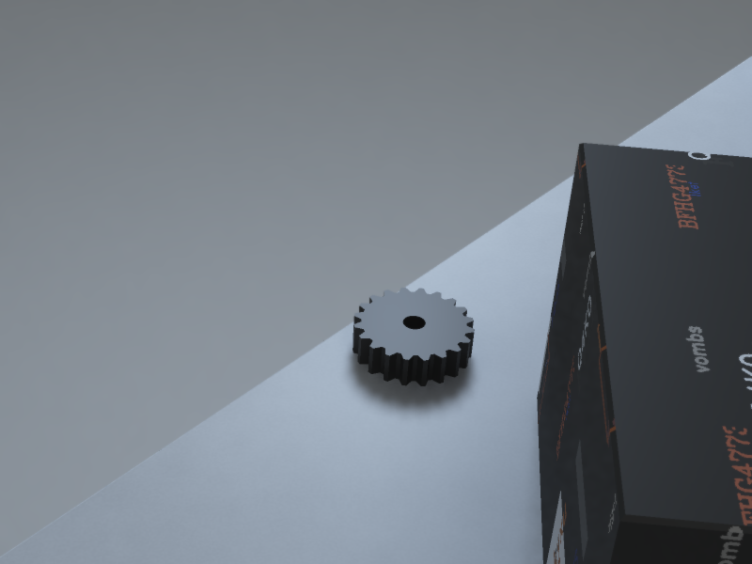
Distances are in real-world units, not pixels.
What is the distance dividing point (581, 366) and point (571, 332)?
21 mm

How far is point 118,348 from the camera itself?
1.69 metres

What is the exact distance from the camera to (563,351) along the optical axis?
11.42 inches

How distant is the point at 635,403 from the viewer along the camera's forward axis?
219 mm

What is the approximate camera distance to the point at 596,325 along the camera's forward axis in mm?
241

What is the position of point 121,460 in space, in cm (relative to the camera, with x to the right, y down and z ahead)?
(-30.4, 21.3, 152.0)

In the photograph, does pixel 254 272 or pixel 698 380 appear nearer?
pixel 698 380

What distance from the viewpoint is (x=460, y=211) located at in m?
2.02

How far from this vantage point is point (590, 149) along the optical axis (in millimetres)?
292

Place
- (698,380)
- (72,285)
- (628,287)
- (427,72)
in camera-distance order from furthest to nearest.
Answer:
(427,72) → (72,285) → (628,287) → (698,380)

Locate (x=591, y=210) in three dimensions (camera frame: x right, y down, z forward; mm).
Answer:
(46, -15, 271)

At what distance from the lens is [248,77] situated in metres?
2.37

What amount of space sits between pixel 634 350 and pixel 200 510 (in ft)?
0.39

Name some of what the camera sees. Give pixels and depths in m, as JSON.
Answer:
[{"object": "gear", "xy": [413, 336], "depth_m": 0.346}]

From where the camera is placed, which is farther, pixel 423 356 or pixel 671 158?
pixel 423 356

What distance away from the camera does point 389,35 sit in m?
2.56

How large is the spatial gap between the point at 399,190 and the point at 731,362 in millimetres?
1845

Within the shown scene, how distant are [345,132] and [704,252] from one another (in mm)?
1980
